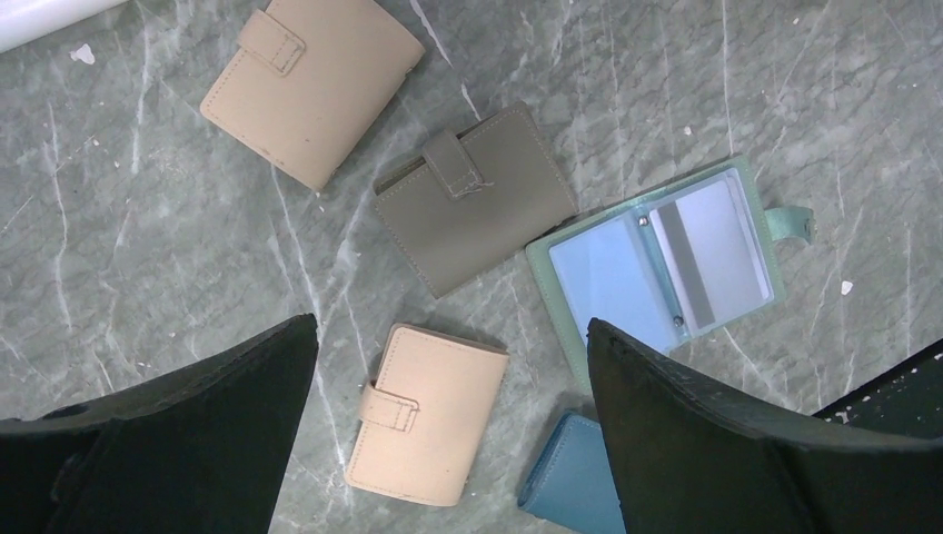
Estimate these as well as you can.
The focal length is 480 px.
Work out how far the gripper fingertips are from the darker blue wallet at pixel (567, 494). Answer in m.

0.215

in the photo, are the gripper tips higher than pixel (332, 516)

yes

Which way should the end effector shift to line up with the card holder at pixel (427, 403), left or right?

left

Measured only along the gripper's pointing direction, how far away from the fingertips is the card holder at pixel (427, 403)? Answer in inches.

1.5

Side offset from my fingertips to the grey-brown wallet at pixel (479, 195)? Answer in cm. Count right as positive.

1.0

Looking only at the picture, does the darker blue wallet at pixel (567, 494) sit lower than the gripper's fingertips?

yes

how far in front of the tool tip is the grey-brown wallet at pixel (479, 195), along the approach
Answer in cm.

12.8

